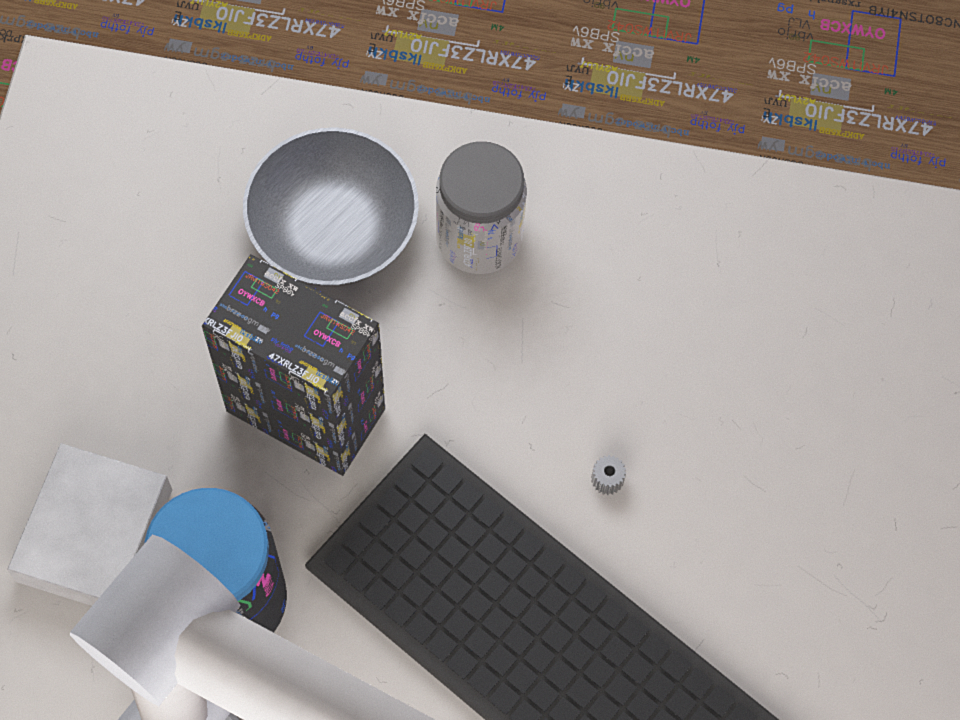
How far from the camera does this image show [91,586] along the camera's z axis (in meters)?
1.331

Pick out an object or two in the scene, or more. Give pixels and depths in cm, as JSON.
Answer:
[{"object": "box", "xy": [86, 524], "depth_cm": 134.8}, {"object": "bowl", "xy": [330, 206], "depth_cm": 147.8}]

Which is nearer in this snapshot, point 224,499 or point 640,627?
point 224,499

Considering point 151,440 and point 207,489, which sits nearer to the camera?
point 207,489

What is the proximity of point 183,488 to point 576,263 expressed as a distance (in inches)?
13.43

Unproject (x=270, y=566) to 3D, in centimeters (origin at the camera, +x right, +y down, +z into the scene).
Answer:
(-13.7, 13.5, 125.5)

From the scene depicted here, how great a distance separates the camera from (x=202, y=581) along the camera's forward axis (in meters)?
0.853

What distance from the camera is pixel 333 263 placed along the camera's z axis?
146.0 cm

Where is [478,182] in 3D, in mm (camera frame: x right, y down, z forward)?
(-1, -127, 1381)

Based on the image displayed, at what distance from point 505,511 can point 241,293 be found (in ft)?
0.835

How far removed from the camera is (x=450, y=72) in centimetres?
226.2

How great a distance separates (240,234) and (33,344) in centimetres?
17.6

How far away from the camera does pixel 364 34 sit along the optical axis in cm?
227.9

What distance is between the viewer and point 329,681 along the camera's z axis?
2.785 ft

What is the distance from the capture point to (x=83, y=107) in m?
1.511

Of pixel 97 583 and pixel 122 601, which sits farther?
pixel 97 583

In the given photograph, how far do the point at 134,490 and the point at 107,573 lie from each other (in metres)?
0.062

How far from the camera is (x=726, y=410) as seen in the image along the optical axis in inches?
56.12
